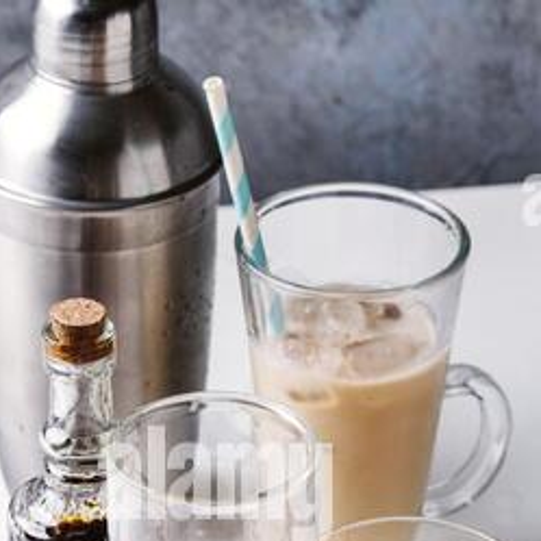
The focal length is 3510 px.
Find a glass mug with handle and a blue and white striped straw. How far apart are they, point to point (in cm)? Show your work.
Glass mug with handle: pixel (368, 342), depth ~ 118.5 cm
Blue and white striped straw: pixel (240, 187), depth ~ 117.0 cm
Difference in the image plane ~ 6.7 cm
Depth difference = 118.5 - 117.0 = 1.5 cm
Distance = sqrt(difference in the image plane**2 + depth difference**2) = sqrt(6.7**2 + 1.5**2) = 6.9 cm
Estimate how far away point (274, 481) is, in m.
1.041
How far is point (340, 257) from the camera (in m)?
1.253
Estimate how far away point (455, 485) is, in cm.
126.1
